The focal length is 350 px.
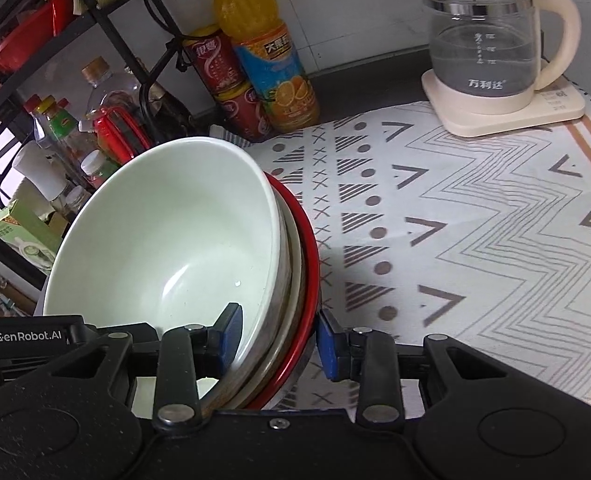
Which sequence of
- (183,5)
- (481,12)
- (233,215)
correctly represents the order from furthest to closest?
(183,5) > (481,12) > (233,215)

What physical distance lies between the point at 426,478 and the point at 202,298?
0.558 feet

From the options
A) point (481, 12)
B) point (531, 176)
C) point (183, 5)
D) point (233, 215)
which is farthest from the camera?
point (183, 5)

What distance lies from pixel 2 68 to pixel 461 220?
0.594 m

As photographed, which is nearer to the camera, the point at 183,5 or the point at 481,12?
the point at 481,12

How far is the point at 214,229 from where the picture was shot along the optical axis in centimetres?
20.0

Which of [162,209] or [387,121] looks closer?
[162,209]

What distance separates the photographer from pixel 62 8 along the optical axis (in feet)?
0.825

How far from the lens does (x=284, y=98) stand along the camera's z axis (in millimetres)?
464

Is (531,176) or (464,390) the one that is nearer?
(464,390)

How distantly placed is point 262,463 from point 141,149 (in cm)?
43.8

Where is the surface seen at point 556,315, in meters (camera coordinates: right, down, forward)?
(0.230, 0.068, 0.238)

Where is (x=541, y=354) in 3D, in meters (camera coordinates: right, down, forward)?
(0.207, 0.097, 0.228)

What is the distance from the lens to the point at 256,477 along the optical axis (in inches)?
1.70

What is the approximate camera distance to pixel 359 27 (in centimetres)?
45.9

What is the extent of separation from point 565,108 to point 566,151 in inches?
2.51

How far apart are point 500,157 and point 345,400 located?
31.4cm

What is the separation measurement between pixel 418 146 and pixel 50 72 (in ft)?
2.073

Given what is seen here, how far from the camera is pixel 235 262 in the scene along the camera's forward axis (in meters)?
0.194

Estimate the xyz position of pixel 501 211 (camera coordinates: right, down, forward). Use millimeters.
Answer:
(214, -28, 316)

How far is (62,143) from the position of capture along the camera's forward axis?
43.6 centimetres

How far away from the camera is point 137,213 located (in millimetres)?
195

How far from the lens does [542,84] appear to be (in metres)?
0.338
